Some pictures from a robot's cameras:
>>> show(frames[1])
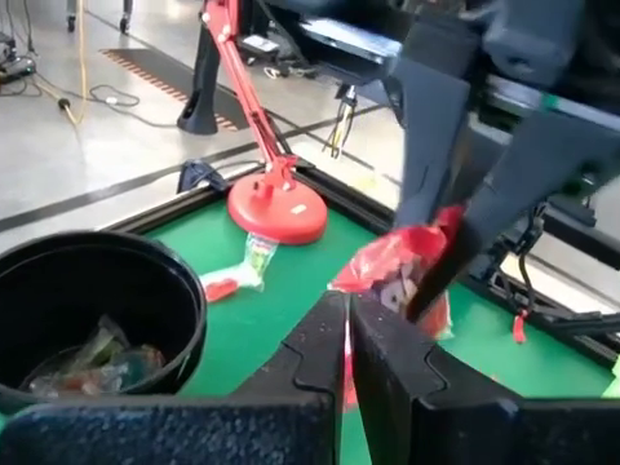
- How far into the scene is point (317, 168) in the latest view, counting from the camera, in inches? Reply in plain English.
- The depth of point (317, 168) in the latest view is 29.4 inches.
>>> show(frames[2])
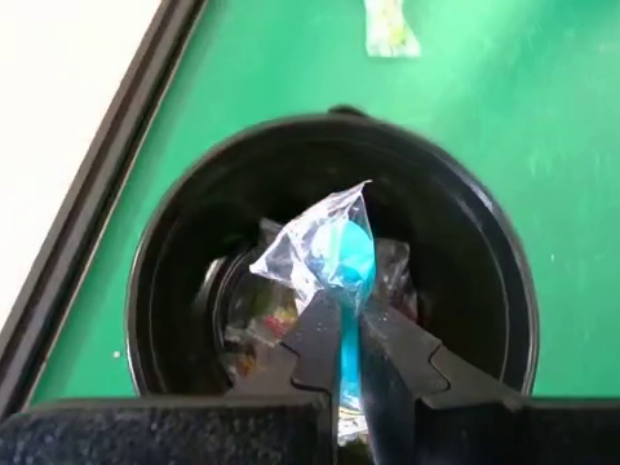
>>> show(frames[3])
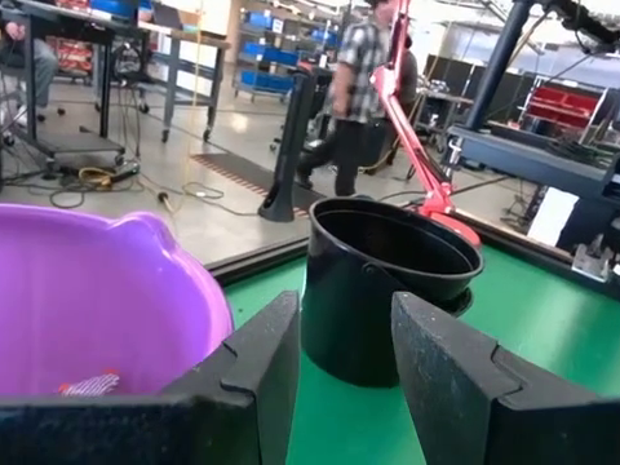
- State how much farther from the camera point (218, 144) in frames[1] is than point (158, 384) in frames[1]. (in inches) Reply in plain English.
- The camera's distance to point (218, 144) in frames[1] is greater than its distance to point (158, 384) in frames[1] by 92.2 inches.
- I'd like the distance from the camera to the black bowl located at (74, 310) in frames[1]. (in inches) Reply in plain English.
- The black bowl located at (74, 310) in frames[1] has a depth from the camera of 13.6 inches.
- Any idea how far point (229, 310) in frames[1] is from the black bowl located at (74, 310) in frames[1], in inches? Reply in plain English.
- Measured point to point, point (229, 310) in frames[1] and the black bowl located at (74, 310) in frames[1] are 6.0 inches apart.
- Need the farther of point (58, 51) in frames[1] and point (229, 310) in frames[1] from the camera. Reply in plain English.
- Measured from the camera, the farther of point (58, 51) in frames[1] and point (229, 310) in frames[1] is point (58, 51) in frames[1].
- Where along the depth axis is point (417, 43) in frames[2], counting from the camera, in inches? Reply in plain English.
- The z-distance from the camera to point (417, 43) in frames[2] is 12.2 inches.
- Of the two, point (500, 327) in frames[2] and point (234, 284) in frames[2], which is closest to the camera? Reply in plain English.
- Looking at point (500, 327) in frames[2] and point (234, 284) in frames[2], the camera sits closer to point (500, 327) in frames[2].
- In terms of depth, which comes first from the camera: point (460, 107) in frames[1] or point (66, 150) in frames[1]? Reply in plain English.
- Between point (460, 107) in frames[1] and point (66, 150) in frames[1], the lens is nearest to point (460, 107) in frames[1].
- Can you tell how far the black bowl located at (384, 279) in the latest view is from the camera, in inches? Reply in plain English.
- The black bowl located at (384, 279) in the latest view lies at roughly 10.9 inches from the camera.
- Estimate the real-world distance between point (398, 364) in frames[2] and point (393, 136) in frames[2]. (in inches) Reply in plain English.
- The Euclidean distance from point (398, 364) in frames[2] to point (393, 136) in frames[2] measures 4.6 inches.
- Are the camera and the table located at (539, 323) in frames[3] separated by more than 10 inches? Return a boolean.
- True
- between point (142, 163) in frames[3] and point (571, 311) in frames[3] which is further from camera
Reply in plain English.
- Checking point (142, 163) in frames[3] against point (571, 311) in frames[3], the farther from the camera turns out to be point (142, 163) in frames[3].
